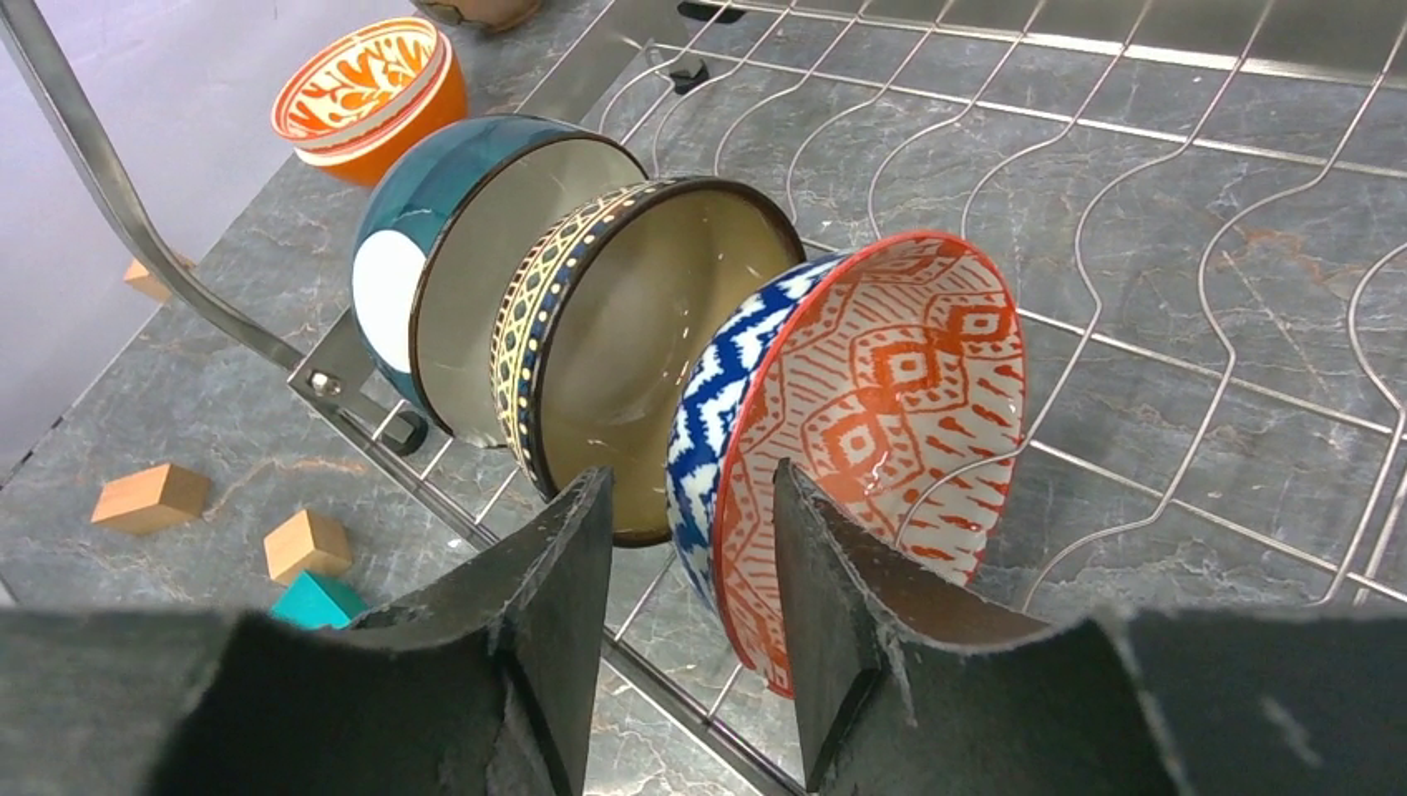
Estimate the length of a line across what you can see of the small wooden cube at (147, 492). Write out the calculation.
True size ≈ 3.3 cm
Edge pixels: (141, 471), (159, 528)
Size in pixels = √((159 - 141)² + (528 - 471)²) = 60 px
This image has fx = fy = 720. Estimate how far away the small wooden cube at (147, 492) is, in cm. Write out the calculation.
Depth = focal length × true size / size in pixels = 720 × 3.3 / 60 = 39.6 cm
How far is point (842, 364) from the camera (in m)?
0.21
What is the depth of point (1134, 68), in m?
0.32
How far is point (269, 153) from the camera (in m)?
0.61
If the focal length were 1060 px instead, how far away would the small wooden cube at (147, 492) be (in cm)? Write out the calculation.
Depth = focal length × true size / size in pixels = 1060 × 3.3 / 60 = 58.3 cm
